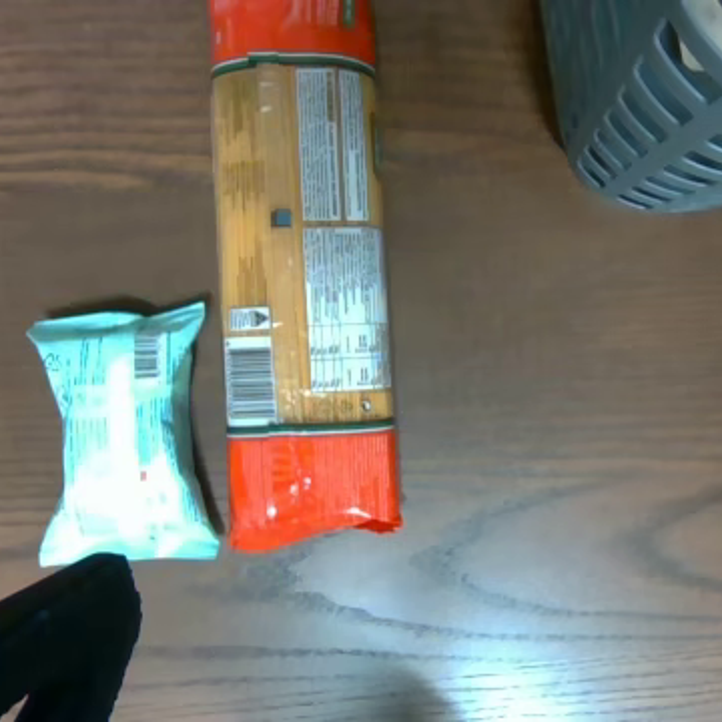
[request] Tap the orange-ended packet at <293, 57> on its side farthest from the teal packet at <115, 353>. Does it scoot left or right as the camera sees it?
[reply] Left.
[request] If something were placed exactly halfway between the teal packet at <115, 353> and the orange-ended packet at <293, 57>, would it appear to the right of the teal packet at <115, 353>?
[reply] Yes.
